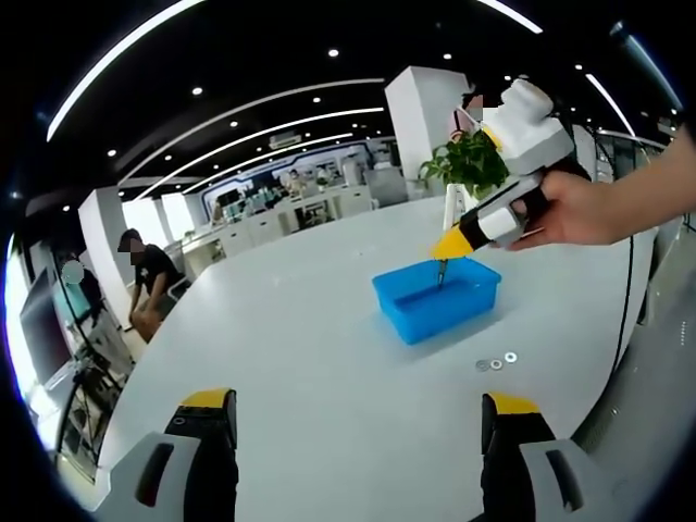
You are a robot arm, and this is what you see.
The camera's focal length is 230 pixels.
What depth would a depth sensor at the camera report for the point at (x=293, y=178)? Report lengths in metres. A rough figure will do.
~4.6 metres.
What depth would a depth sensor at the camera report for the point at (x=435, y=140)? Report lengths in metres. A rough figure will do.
~2.5 metres.
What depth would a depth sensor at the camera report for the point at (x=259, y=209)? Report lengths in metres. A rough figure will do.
~4.5 metres.
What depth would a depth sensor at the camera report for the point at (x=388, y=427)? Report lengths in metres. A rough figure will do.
~0.2 metres.
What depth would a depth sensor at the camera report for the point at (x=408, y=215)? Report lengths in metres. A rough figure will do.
~0.9 metres.
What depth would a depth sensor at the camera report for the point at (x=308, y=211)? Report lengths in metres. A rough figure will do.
~4.6 metres.
